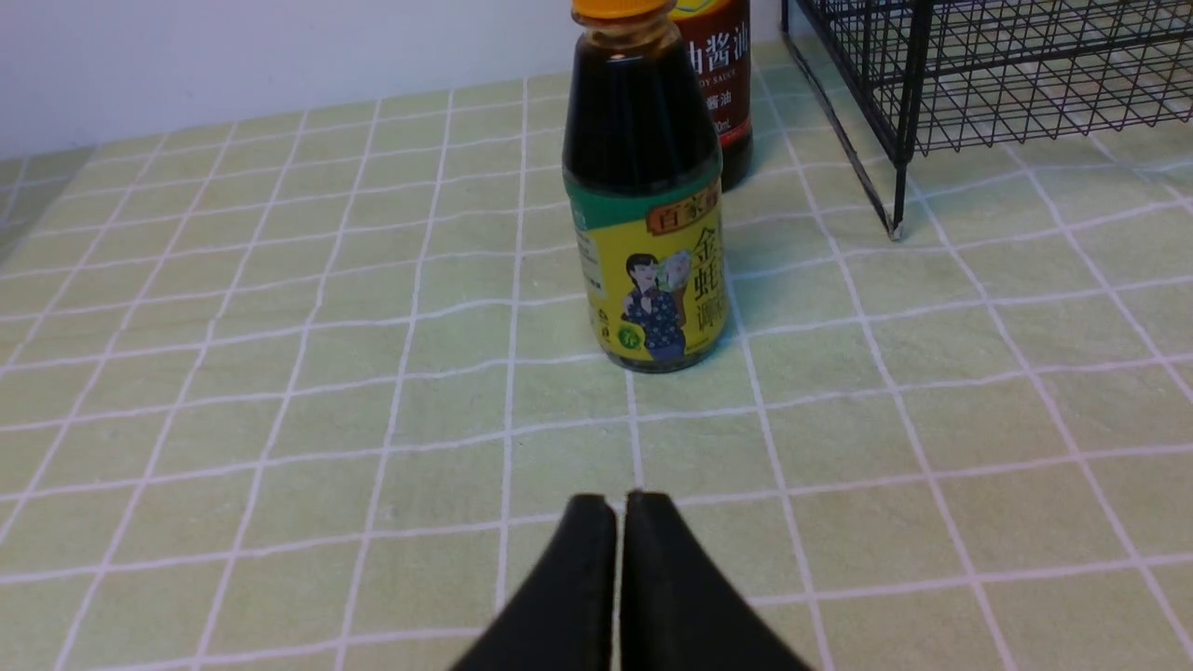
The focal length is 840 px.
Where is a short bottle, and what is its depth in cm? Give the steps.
Location: (639, 136)
Opposite edges: (566, 188), (720, 181)
Span in the image = √((720 - 566)² + (188 - 181)²) = 154 px
Physical span ≈ 5.5 cm
Distance = focal length · physical span / span in the image = 840 · 5.5 / 154 = 30.0 cm
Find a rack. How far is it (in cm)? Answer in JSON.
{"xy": [1066, 89], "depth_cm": 45.4}
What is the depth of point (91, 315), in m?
0.425
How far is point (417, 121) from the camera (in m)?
0.532
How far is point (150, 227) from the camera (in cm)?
48.1
